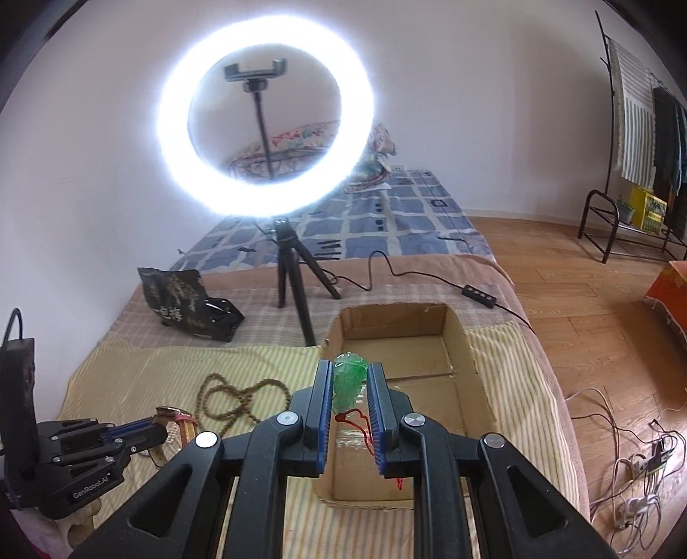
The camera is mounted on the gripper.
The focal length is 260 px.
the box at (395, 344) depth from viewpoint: 15.2 in
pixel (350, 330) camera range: 15.6 in
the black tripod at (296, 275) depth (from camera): 15.3 in
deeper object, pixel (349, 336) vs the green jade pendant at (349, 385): Pixel (349, 336)
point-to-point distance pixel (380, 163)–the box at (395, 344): 34.6 in
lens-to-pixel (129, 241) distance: 23.0 in
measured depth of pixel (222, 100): 37.0 in
